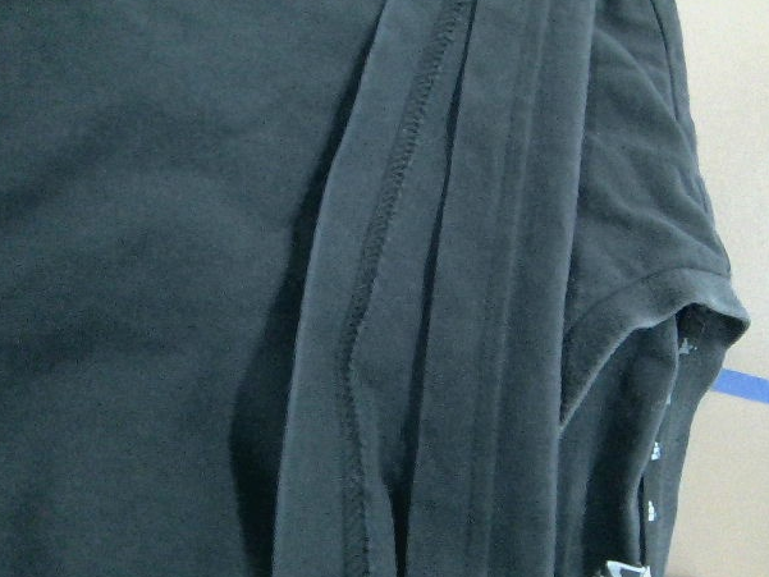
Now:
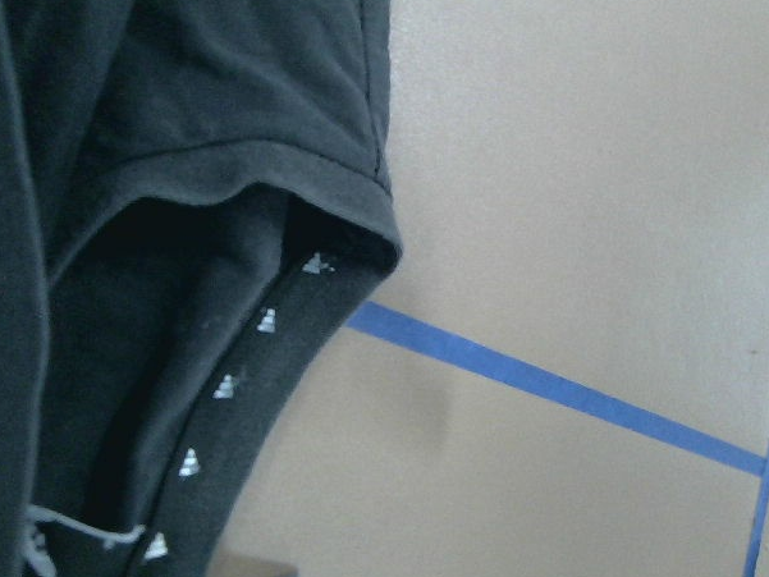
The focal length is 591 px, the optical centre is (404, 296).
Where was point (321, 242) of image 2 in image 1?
[687, 330]
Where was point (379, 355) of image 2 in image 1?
[723, 407]
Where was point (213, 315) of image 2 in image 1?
[651, 400]
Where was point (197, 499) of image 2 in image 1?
[658, 538]
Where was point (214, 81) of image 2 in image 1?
[626, 229]
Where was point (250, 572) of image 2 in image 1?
out of view
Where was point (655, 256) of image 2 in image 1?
out of view
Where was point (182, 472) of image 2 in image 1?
[649, 519]
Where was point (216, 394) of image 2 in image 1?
[652, 457]
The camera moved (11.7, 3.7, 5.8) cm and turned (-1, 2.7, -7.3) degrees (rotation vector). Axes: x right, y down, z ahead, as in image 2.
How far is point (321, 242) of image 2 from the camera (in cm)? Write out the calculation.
Match in image 1: (687, 330)
Lens distortion: small
With the camera's turn undone = (687, 330) rotated by (1, -2.7, 7.3) degrees = (647, 352)
Parallax in x = 647 - 321 = 326 px
Pixels from centre = 647 - 404 = 243 px
Depth = (focal length · move right - pixels from centre · move ahead) / parallax = (591 · 11.7 - 243 · 5.8) / 326 = (6914.7 - 1409.4) / 326 = 5505.3 / 326 = 16.9 cm
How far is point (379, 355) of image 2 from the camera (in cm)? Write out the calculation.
Match in image 1: (723, 407)
Lens distortion: small
With the camera's turn undone = (723, 407) rotated by (1, -2.7, 7.3) degrees = (671, 431)
Parallax in x = 671 - 379 = 292 px
Pixels from centre = 671 - 404 = 267 px
Depth = (focal length · move right - pixels from centre · move ahead) / parallax = (591 · 11.7 - 267 · 5.8) / 292 = (6914.7 - 1548.6) / 292 = 5366.1 / 292 = 18.4 cm
